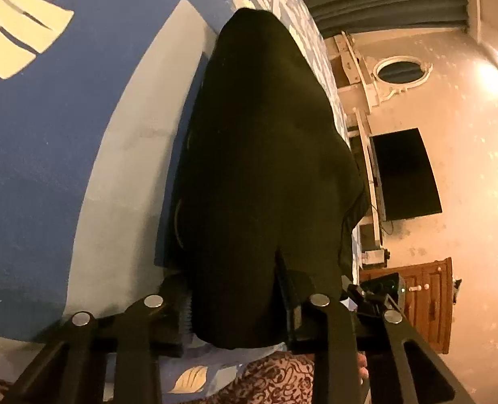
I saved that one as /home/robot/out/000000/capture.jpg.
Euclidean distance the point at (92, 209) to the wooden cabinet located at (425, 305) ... 1753 millimeters
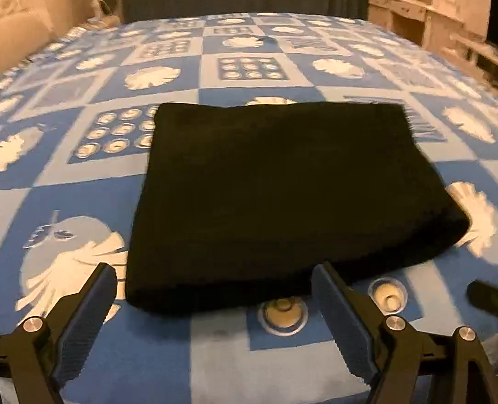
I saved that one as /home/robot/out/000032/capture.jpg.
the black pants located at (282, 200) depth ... 227 millimeters
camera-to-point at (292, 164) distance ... 251 millimeters
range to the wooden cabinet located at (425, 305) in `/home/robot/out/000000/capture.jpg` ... 1187 millimeters
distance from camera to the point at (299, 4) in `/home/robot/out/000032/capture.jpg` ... 2439 millimeters
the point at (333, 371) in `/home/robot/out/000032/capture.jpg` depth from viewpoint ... 170 millimeters
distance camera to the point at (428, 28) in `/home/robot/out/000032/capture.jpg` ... 1666 millimeters
